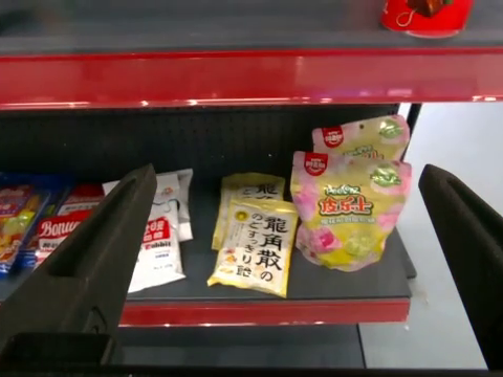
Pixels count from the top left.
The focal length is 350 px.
is the yellow packet seen at (255, 252) thinner than 0.06 metres across no
How far is the yellow packet seen at (255, 252) away from the red can seen at (430, 19)? roughly 0.436 metres
So which is further, the yellow packet seen at (255, 252) or the red can? the yellow packet
